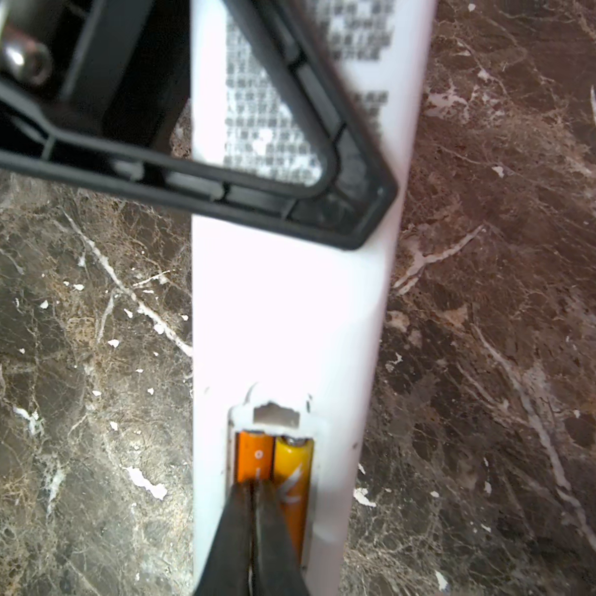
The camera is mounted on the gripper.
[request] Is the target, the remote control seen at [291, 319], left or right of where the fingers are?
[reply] Right, as far as I can tell.
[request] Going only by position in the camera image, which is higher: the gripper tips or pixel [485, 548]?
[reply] In the camera image, the gripper tips appear higher than pixel [485, 548].
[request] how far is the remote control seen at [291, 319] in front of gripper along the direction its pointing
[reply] Around 0.005 m forward.
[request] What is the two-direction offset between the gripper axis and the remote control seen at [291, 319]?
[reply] Go 0.011 m right and 0.051 m up.
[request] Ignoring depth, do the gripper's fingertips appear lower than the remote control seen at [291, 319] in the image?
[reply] Yes.
